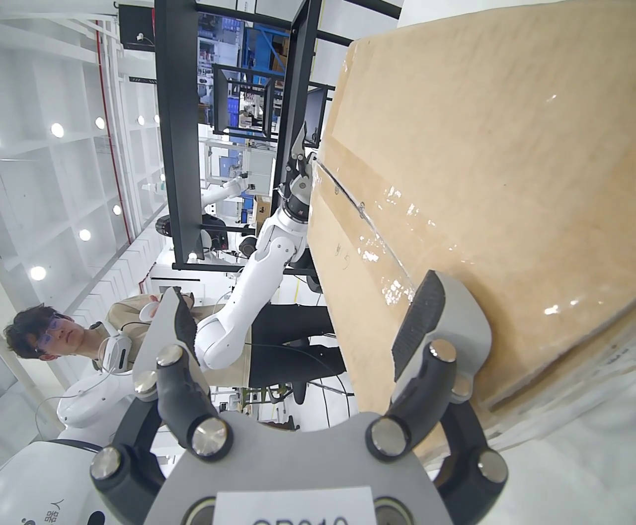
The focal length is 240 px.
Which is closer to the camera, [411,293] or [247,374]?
[411,293]

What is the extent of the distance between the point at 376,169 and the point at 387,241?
5.6 cm

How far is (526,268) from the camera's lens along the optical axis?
0.077m

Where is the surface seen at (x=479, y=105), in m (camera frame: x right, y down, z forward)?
(0.071, -0.065, 0.094)

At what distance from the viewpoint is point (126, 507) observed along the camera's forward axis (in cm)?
5.1

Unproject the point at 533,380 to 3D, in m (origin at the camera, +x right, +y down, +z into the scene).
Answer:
(0.075, 0.040, 0.075)

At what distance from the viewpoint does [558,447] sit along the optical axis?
0.170m

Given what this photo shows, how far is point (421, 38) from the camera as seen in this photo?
127mm

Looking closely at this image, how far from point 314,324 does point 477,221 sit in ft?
2.804

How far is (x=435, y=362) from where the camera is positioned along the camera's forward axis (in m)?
0.068

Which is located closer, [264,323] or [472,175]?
[472,175]

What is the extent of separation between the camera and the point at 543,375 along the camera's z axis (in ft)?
0.239

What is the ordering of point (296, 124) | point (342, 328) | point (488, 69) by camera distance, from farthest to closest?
1. point (296, 124)
2. point (342, 328)
3. point (488, 69)

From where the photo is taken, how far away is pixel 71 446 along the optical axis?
1.111 ft

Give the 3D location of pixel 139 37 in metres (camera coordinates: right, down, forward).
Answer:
(-2.048, -2.688, 2.613)

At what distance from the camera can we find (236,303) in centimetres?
52.6

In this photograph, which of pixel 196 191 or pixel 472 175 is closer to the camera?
pixel 472 175

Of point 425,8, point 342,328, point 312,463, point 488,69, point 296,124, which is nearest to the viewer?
point 312,463

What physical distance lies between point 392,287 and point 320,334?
0.833 metres

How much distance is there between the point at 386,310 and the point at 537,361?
3.25 inches

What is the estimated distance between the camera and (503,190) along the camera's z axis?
8.4 cm

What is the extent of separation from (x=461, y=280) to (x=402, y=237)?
0.044 m

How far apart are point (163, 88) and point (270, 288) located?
0.551 m
